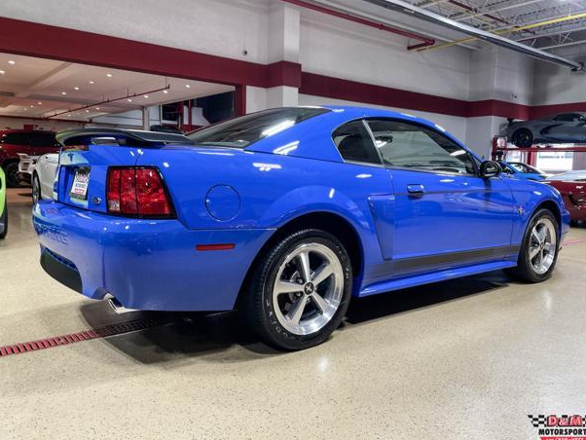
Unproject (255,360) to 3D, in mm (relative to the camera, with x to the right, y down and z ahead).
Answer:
(-178, 668, 2166)

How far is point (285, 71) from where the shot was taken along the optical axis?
10.6 metres

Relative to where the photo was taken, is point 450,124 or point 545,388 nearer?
point 545,388

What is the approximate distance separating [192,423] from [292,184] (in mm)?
1089

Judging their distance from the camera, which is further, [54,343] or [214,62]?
[214,62]

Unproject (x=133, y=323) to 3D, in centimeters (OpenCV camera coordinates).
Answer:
(-91, 59, 262)

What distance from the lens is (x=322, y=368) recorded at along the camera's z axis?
6.91ft

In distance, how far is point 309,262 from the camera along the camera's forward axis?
7.47 ft

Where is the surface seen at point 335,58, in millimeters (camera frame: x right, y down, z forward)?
(1181, -4487, 12595)

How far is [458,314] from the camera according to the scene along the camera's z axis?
2.91 meters

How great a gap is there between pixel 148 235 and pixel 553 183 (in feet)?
25.4

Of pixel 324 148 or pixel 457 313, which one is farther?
pixel 457 313

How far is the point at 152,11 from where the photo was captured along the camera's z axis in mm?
9267

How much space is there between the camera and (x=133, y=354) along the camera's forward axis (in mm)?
2212

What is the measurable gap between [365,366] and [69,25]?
341 inches

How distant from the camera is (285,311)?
7.54ft

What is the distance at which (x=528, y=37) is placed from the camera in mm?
14791

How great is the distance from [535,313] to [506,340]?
618 mm

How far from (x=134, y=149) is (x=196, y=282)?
0.61 m

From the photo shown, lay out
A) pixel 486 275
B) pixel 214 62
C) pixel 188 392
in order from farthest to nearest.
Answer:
1. pixel 214 62
2. pixel 486 275
3. pixel 188 392

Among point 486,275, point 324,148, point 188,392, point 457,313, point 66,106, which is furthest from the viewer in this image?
point 66,106

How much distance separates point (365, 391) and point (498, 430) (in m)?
0.52

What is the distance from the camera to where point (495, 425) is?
1.69m
